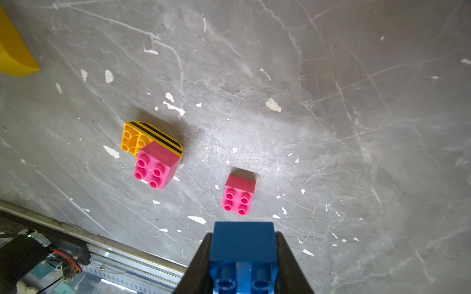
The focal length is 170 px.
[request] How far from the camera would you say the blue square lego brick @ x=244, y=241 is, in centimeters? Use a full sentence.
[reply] From the lens, the blue square lego brick @ x=244, y=241 is about 8 cm away.
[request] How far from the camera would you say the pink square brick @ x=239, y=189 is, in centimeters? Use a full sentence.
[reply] From the lens, the pink square brick @ x=239, y=189 is about 18 cm away.
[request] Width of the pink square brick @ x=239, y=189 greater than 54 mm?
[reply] no
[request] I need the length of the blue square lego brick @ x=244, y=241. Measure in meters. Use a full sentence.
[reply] In real life, the blue square lego brick @ x=244, y=241 is about 0.03 m long.
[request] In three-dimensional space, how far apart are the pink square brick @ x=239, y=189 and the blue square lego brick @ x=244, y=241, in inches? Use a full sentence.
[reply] The direct distance between the pink square brick @ x=239, y=189 and the blue square lego brick @ x=244, y=241 works out to 4 in.
